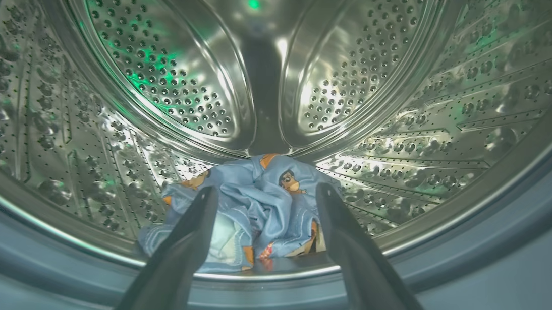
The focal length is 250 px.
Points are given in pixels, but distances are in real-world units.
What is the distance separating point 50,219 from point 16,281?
3.6 cm

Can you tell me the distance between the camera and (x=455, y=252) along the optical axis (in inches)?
5.07

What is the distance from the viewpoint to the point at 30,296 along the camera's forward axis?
0.369 feet

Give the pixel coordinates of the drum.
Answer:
(163, 71)

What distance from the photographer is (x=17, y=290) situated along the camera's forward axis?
0.111 m

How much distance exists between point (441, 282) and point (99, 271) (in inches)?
7.68

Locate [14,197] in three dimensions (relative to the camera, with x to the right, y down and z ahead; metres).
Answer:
(-0.146, 0.024, 0.130)

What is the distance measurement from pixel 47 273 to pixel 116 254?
35 millimetres

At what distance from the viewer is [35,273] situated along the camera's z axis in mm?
120

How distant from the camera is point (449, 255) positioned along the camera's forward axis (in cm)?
13.0

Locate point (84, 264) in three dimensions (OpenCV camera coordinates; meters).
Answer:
(-0.114, 0.065, 0.140)

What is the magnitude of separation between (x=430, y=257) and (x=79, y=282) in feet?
0.654

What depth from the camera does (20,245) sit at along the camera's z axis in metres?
0.122

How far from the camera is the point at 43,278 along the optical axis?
0.400ft

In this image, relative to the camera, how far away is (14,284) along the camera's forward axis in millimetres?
111
